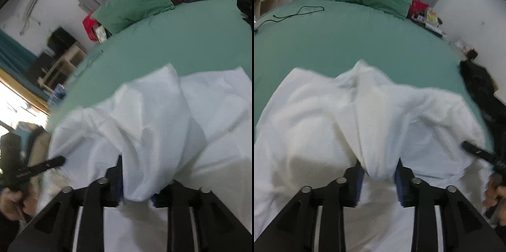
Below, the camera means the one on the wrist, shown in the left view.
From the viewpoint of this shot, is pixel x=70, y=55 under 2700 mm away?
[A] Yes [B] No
A
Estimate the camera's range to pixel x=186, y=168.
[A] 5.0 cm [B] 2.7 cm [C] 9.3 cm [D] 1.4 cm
C
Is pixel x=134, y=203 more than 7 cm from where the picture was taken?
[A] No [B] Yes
B
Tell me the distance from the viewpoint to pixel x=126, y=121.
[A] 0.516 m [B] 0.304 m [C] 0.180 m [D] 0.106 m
D
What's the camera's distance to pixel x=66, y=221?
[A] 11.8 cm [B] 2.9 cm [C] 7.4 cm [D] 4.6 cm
D
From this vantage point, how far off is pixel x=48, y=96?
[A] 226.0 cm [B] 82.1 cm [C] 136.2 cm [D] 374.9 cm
C
